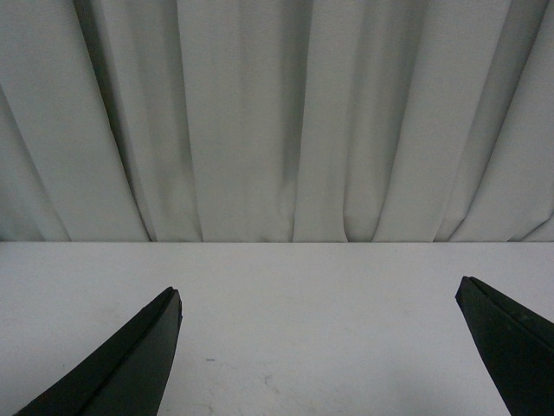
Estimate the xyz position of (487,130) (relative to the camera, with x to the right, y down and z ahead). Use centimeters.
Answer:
(26.9, -10.4, 43.6)

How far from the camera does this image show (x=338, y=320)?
1.378 ft

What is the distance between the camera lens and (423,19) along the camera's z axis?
1.216 ft

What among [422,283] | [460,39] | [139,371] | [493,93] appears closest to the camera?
[139,371]

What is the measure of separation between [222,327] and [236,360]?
0.051 metres

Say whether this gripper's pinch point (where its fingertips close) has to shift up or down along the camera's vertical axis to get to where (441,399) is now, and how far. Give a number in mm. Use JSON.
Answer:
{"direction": "down", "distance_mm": 160}

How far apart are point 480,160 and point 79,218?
595mm

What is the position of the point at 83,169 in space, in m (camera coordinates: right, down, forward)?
(-0.269, -0.059, 0.475)

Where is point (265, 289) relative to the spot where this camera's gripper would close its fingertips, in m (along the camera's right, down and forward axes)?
(-0.024, 0.082, 0.370)

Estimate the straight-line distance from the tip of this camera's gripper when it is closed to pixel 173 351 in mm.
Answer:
40

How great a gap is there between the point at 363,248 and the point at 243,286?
20.1cm

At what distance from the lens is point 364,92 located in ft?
1.333

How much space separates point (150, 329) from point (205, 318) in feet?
1.202

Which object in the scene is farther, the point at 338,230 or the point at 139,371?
the point at 338,230

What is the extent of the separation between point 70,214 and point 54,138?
13.6 centimetres

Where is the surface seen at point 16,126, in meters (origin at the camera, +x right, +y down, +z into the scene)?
(-0.340, -0.112, 0.444)

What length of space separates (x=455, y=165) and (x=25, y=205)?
628 millimetres

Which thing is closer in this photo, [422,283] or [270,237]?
[422,283]

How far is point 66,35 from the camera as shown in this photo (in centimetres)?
37.4

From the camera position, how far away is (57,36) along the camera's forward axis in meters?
0.373

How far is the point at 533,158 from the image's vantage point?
0.442m

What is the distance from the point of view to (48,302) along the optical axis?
45.4 centimetres

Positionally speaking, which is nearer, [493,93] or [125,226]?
[493,93]

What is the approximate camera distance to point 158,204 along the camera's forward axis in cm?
51.8

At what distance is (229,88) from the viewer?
1.300 ft

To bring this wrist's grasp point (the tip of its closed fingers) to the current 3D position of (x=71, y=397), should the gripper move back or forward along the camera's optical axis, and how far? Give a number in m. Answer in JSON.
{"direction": "back", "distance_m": 0.039}

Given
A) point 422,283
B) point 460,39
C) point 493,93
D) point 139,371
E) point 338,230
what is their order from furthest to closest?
point 338,230 > point 422,283 > point 493,93 > point 460,39 > point 139,371
